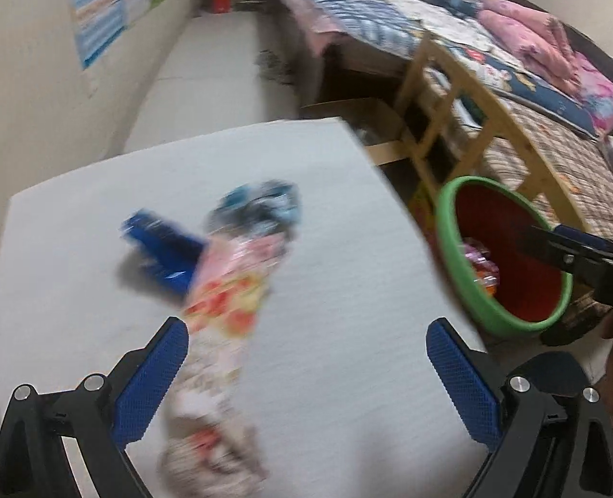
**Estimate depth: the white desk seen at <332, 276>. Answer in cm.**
Approximately 29.8 cm

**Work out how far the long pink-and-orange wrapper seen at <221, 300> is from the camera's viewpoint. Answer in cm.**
Approximately 21.8 cm

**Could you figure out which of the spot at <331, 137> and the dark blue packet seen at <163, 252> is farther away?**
The spot at <331, 137>

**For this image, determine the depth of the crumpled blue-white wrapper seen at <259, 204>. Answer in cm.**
Approximately 28.3 cm

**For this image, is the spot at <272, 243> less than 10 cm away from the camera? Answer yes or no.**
No

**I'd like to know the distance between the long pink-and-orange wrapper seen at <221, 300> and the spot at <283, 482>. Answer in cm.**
Approximately 16.5 cm

